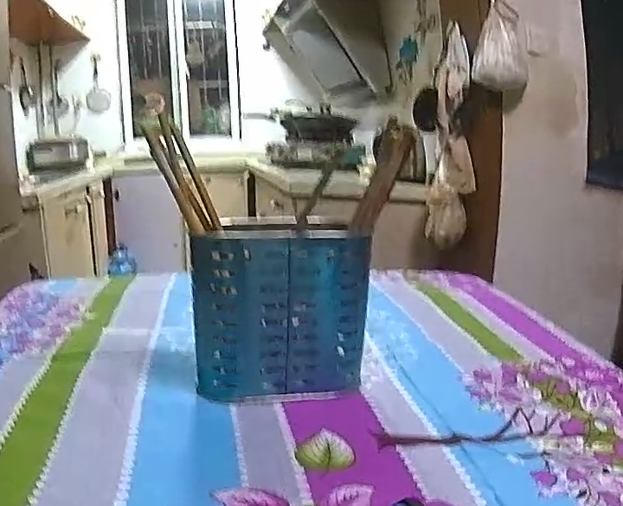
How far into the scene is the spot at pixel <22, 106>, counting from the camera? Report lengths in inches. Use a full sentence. The distance from the camera to the spot at pixel <22, 106> is 110.9 inches.
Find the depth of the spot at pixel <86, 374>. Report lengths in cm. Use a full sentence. The distance between the lens and the spot at pixel <86, 374> is 46.0 centimeters.
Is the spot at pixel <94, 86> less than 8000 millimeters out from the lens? yep
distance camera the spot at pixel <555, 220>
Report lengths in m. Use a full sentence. Seen from the camera, the spot at pixel <555, 220> lies at a depth of 1.613 meters.
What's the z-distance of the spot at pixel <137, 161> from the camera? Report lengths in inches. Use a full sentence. The distance between the lens and the spot at pixel <137, 161> is 124.5 inches.
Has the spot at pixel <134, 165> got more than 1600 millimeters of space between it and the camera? yep
